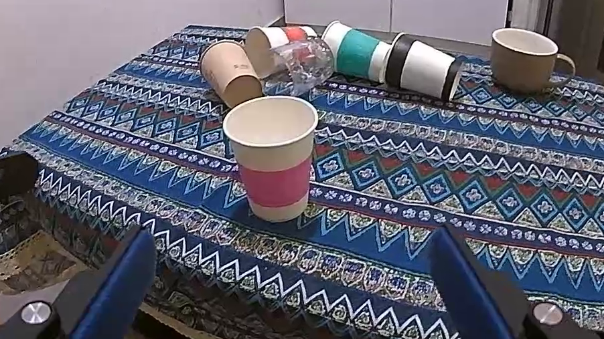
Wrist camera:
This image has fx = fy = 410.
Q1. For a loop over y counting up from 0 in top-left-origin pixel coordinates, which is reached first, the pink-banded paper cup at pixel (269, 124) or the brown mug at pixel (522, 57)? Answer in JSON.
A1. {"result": "the brown mug"}

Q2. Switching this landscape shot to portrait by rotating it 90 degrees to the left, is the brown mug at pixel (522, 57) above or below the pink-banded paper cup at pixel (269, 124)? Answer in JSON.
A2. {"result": "above"}

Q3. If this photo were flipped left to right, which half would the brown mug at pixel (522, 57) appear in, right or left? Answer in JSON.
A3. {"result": "left"}

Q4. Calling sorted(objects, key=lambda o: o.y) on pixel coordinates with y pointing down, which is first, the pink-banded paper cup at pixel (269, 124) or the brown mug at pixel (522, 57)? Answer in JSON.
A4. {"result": "the brown mug"}

